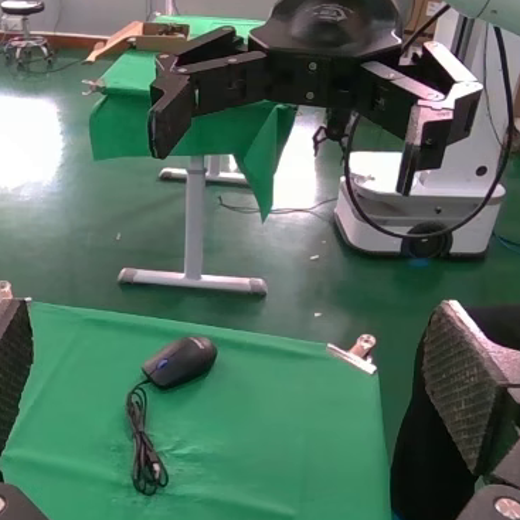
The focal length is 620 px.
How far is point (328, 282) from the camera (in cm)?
231.8
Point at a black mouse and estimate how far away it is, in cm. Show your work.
Pixel: (183, 362)
Opposite edges: (148, 378), (214, 345)
Span in pixels = √((214 - 148)² + (378 - 345)²) = 74 px
Physical span ≈ 10.1 cm
Distance from the camera = focal length × physical span / span in pixels = 620 × 10.1 / 74 = 84.6 cm
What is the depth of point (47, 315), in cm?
92.3
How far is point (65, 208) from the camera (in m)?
2.710
